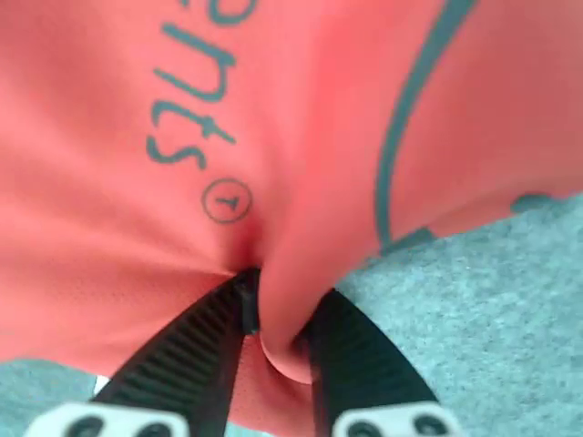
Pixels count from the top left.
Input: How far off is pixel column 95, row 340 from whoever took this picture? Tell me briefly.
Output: About 13.5 centimeters.
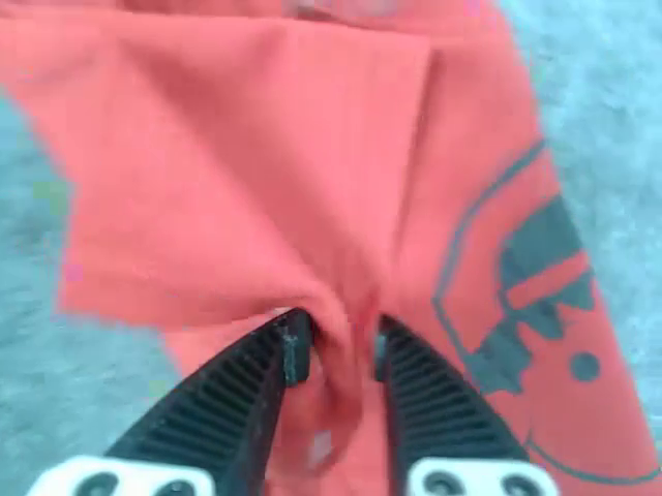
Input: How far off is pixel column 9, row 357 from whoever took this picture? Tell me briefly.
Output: About 14.3 centimeters.
